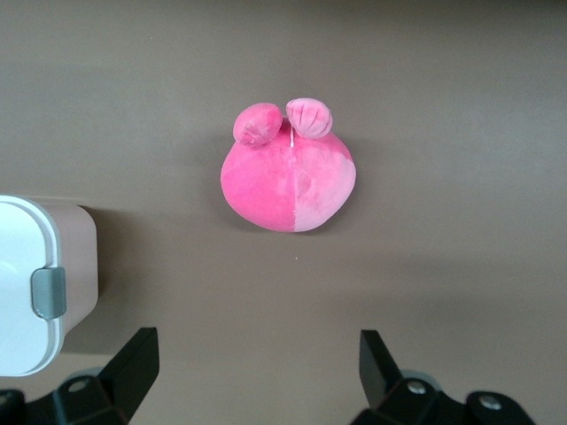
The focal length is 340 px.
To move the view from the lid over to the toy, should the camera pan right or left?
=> right
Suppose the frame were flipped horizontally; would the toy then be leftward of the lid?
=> yes
